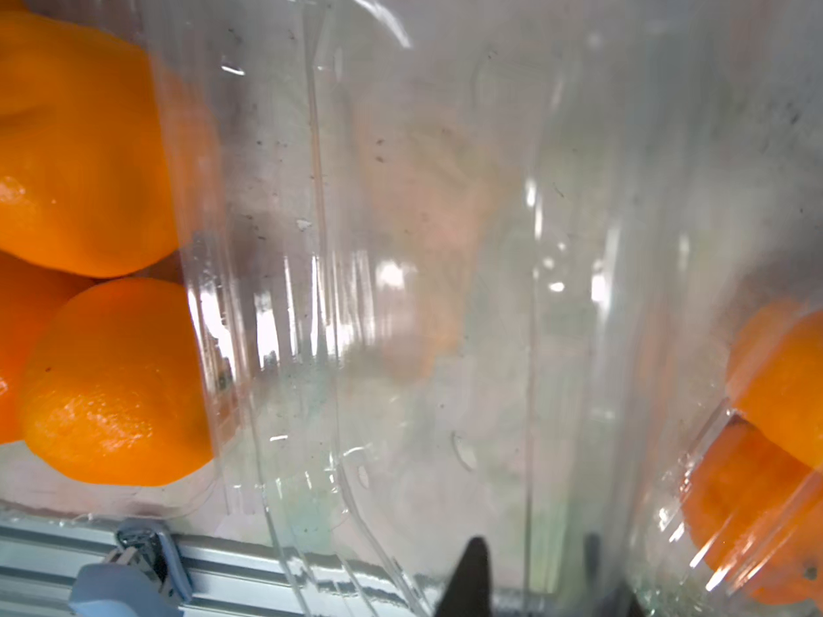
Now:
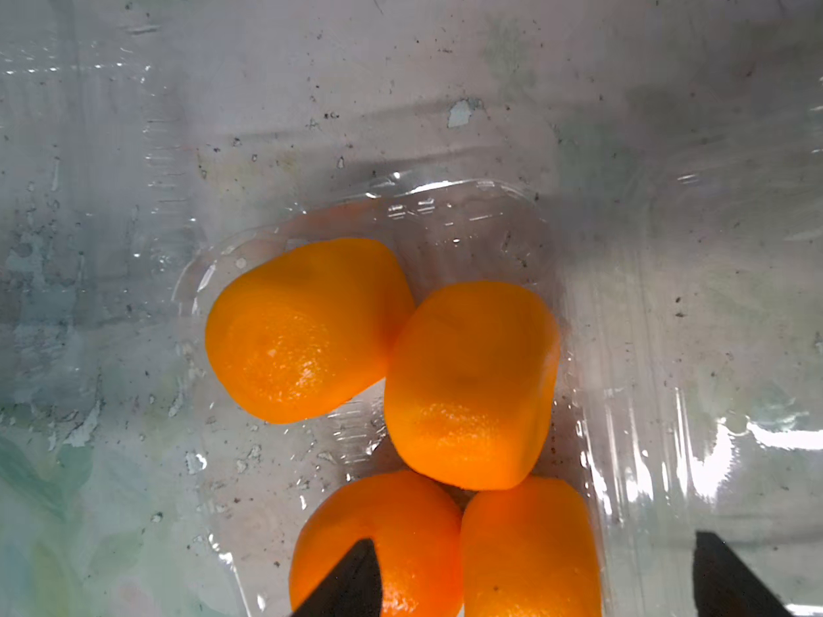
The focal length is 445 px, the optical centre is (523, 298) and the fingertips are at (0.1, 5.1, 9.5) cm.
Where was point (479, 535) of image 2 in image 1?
[58, 318]
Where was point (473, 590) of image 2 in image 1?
[30, 369]
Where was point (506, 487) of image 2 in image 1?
[85, 272]
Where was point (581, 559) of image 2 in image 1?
[168, 362]
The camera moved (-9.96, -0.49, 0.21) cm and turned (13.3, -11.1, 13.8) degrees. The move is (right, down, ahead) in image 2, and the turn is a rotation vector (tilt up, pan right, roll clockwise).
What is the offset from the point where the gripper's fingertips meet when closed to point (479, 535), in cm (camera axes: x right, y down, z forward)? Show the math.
In image 1: (58, 318)
Lens distortion: small
Corrected for the turn = (58, 318) rotated by (-13.3, 11.1, -13.8) degrees = (215, 504)
Parallax in x = 215 - 479 = -264 px
Pixels from centre = 215 - 523 = -308 px
Depth = (focal length * move right - pixels from centre * move ahead) / parallax = (445 * (-9.96) - (-308) * 0.21) / (-264) = (-4432.2 - (-64.68)) / (-264) = -4367.52 / (-264) = 16.5 cm
Right of the camera: about -1.7 cm
Down from the camera: about 8.2 cm
Offset = (right, down, depth) - fingertips = (-1.7, 8.2, 16.5) - (0.1, 5.1, 9.5) = (-1.8, 3.1, 7.0) cm
Is that point where the fingertips would close? no
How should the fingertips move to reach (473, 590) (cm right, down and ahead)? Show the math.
In image 1: (30, 369)
Lens distortion: small
Corrected for the turn = (30, 369) rotated by (-13.3, 11.1, -13.8) degrees = (195, 558)
Parallax in x = 195 - 473 = -278 px
Pixels from centre = 195 - 523 = -328 px
Depth = (focal length * move right - pixels from centre * move ahead) / parallax = (445 * (-9.96) - (-328) * 0.21) / (-278) = (-4432.2 - (-68.88)) / (-278) = -4363.32 / (-278) = 15.7 cm
Right of the camera: about -1.8 cm
Down from the camera: about 9.6 cm
Offset = (right, down, depth) - fingertips = (-1.8, 9.6, 15.7) - (0.1, 5.1, 9.5) = (-1.9, 4.5, 6.2) cm
Is that point where the fingertips would close? no
